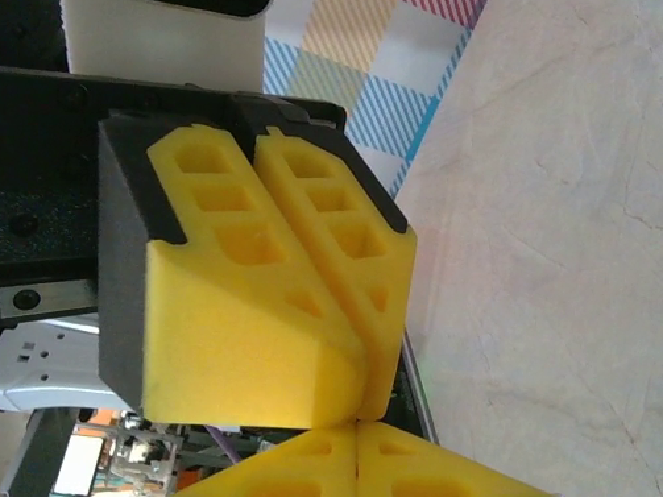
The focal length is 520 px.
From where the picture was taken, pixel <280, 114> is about 13 centimeters away.
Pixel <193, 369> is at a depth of 8 centimeters.
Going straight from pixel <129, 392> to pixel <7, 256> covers 5 centimeters.
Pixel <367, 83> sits 62 centimeters from the camera.
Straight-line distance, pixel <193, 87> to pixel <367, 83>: 53 centimeters.
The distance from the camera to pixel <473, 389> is 38 centimeters.
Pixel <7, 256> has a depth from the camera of 12 centimeters.
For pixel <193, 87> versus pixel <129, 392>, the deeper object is pixel <193, 87>.
